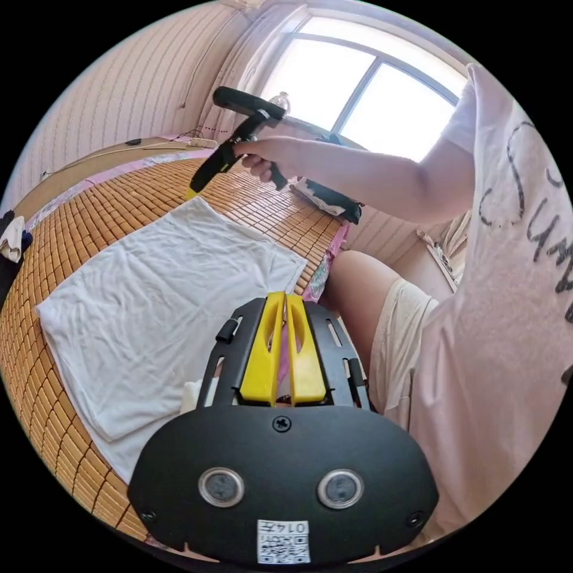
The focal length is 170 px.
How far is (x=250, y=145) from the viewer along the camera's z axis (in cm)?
20.1

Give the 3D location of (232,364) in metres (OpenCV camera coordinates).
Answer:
(-0.025, 0.032, 0.069)

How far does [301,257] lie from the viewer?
405mm

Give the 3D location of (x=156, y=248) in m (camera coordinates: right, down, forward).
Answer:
(-0.253, -0.085, 0.257)

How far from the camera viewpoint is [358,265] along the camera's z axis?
0.417m

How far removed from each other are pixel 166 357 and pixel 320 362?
204mm

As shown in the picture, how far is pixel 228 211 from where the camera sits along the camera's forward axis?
418 millimetres

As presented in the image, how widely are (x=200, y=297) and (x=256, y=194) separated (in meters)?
0.477

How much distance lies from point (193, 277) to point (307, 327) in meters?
0.244

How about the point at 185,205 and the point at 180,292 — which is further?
the point at 185,205

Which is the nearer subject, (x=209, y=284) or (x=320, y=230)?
(x=209, y=284)

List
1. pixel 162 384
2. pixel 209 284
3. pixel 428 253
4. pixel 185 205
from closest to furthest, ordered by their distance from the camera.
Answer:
1. pixel 162 384
2. pixel 209 284
3. pixel 185 205
4. pixel 428 253

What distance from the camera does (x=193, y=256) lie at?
0.282 metres

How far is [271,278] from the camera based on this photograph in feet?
1.057

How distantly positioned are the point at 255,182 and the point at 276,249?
46.4 centimetres

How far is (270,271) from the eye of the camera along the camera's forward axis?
0.333 m

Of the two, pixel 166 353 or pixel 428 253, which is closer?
pixel 166 353

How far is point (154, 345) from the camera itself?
17.3 centimetres

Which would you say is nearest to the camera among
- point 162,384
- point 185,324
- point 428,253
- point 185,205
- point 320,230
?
point 162,384

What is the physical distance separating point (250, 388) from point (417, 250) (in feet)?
5.706

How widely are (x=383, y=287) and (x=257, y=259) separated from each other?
0.906ft

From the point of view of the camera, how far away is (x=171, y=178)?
1.442 ft

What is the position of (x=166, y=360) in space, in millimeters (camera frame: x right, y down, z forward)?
(-155, 86, 171)
